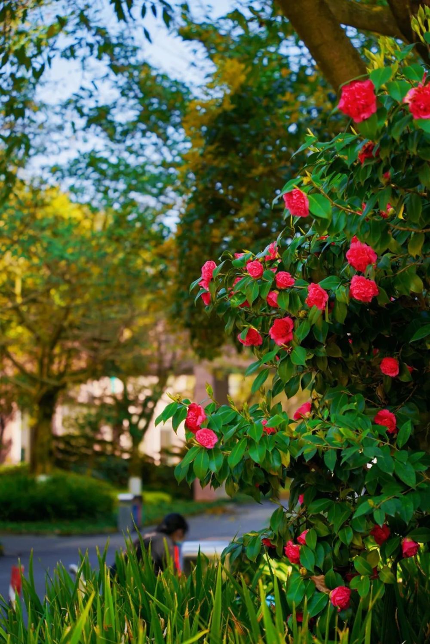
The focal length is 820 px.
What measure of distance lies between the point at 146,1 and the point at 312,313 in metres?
4.35

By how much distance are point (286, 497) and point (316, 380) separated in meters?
24.2

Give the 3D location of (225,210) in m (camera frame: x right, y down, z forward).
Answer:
(0.13, -1.31, 9.59)

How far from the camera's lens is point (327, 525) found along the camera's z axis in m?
3.33

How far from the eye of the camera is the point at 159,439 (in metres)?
33.7

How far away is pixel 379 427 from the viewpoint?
309cm

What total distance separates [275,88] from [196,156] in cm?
136

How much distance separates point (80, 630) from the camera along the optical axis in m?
2.85

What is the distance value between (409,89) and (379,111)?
4.3 inches

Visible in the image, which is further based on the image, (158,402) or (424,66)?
(158,402)

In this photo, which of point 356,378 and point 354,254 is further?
point 356,378

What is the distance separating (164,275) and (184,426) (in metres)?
9.35

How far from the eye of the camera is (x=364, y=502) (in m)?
2.93

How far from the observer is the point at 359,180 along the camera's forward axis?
9.37ft

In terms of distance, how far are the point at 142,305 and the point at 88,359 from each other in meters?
4.18

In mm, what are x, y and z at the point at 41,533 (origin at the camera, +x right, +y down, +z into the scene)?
(-4050, 4955, 19172)

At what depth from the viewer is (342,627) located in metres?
3.44

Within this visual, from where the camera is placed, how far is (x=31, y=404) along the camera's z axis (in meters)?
24.6

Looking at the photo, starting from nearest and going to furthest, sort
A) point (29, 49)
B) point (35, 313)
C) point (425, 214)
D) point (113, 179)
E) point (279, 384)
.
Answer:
point (425, 214)
point (279, 384)
point (29, 49)
point (113, 179)
point (35, 313)

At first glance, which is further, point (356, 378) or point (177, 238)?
point (177, 238)

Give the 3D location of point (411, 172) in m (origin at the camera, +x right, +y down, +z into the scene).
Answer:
(0.69, -0.52, 2.88)

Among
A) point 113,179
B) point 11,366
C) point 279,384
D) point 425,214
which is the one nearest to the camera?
point 425,214

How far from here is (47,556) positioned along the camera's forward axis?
49.3ft
